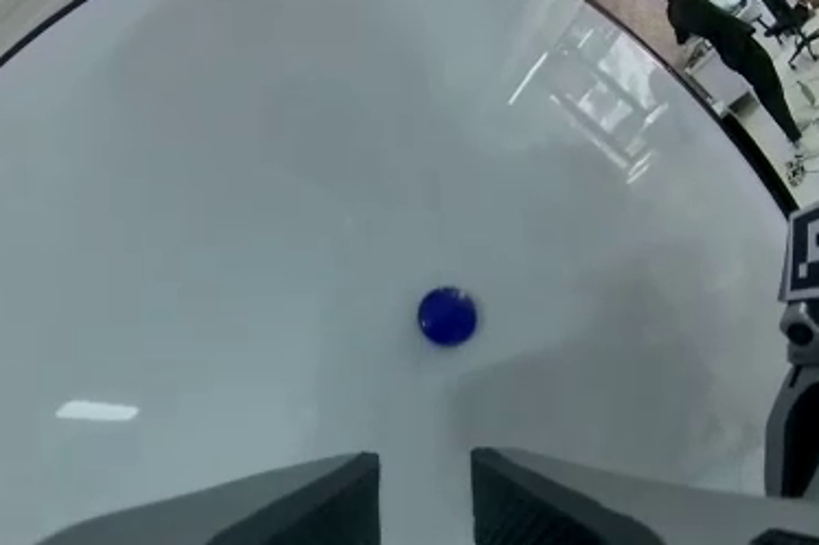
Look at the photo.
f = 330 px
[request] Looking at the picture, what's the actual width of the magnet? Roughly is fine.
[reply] 40 mm
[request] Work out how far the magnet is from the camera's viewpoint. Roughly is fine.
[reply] 211 mm
